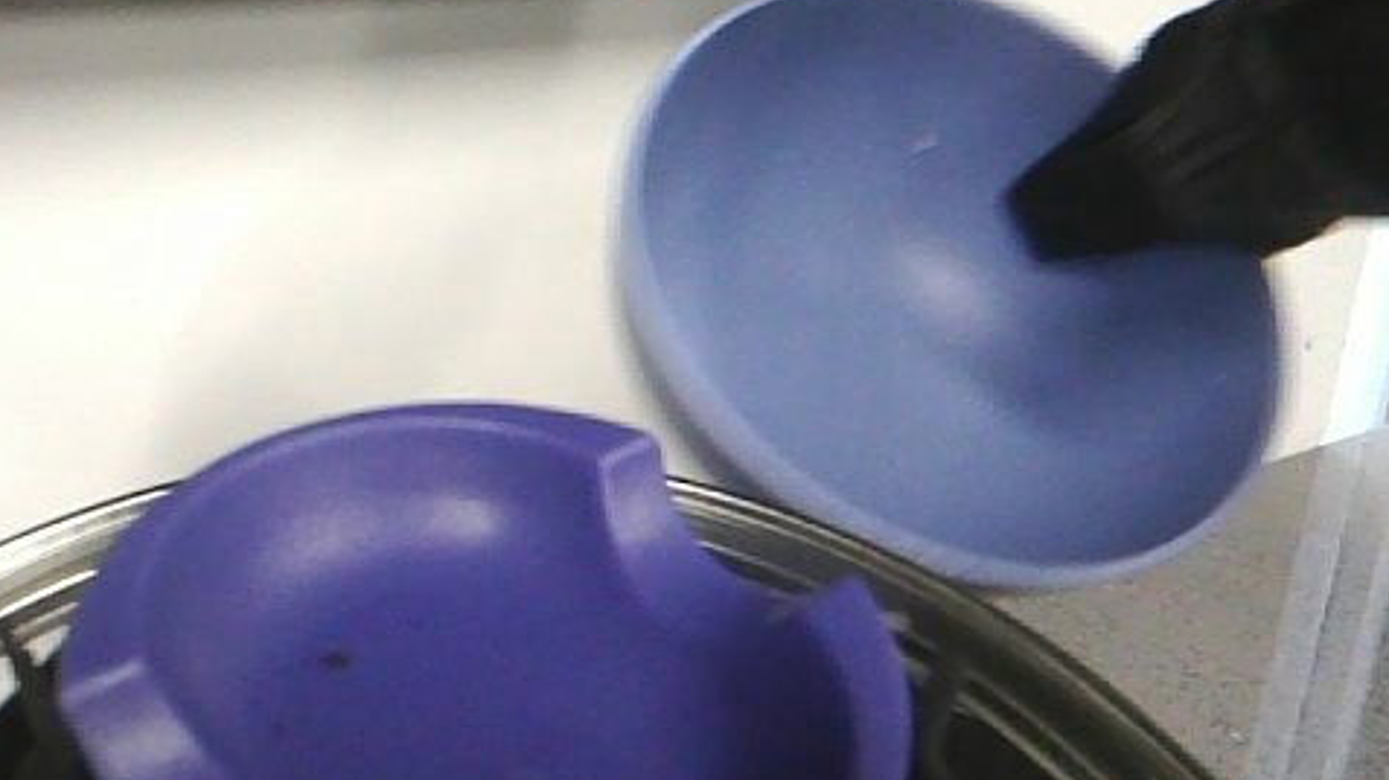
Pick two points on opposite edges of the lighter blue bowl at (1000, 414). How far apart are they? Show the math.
True size ≈ 14.1 cm
Edges: (635, 143), (1271, 419)
Size in pixels = √((1271 - 635)² + (419 - 143)²) = 693 px
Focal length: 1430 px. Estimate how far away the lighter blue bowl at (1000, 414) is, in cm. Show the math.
Distance = focal length · true size / size in pixels = 1430 · 14.1 / 693 = 29.1 cm
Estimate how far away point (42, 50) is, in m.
0.396
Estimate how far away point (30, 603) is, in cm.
18.8
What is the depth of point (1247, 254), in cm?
29.9
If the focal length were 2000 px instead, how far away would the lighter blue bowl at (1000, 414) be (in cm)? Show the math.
Distance = focal length · true size / size in pixels = 2000 · 14.1 / 693 = 40.7 cm
